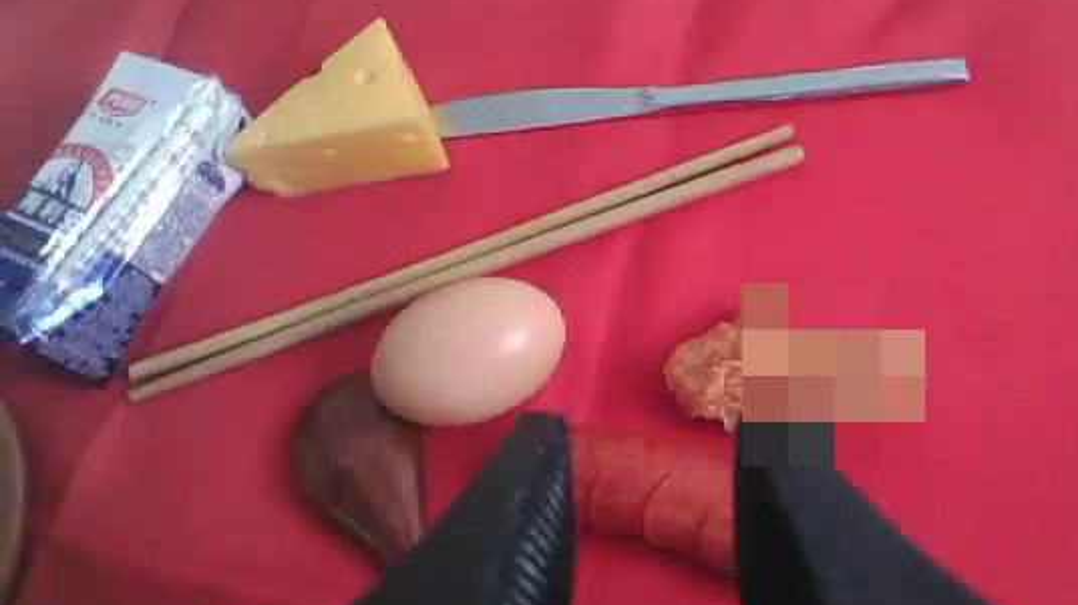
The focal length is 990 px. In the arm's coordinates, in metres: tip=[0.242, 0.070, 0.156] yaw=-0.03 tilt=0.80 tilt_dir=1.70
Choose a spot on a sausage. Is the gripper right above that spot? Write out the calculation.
Sausage: pixel (672, 491)
Where the gripper would land: (731, 587)
Gap right in the picture ≈ -0.014 m
Gap up in the picture ≈ 0.023 m
Picture right, in the arm's axes = (cos(yaw), sin(yaw)) = (cos(-0.03), sin(-0.03)) = (1.000, -0.030)
Picture up, in the arm's axes = (-sin(yaw), cos(yaw)) = (0.030, 1.000)
Move = gap right × picture right + gap up × picture up = -0.014 × (1.000, -0.030) + 0.023 × (0.030, 1.000) = (-0.013, 0.023) m
New position = tip + move = (0.242, 0.070) + (-0.013, 0.023) = (0.229, 0.093) m
Distance to move = √((-0.013)² + 0.023²) = 0.026 m
Lined up (within 0.02 m)? 0.026 ≥ 0.02, so no
